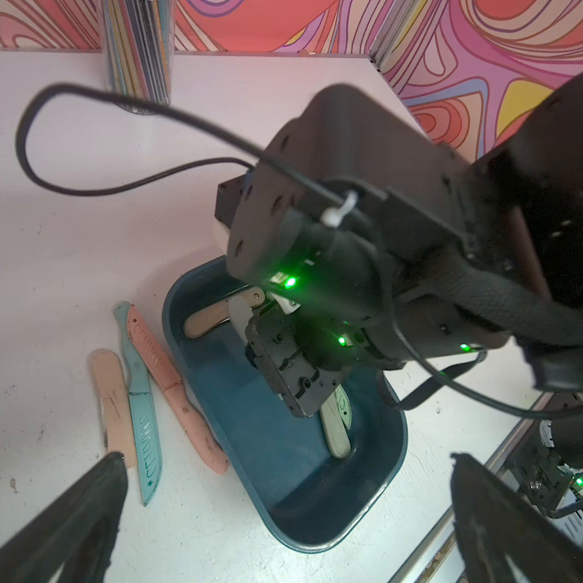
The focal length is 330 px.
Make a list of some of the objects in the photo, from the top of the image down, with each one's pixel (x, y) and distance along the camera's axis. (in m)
beige knife: [203, 321]; 0.335 m
beige knife: [106, 367]; 0.292 m
pink plastic knife: [168, 379]; 0.302 m
teal plastic knife: [140, 399]; 0.289 m
dark blue tray: [310, 499]; 0.302 m

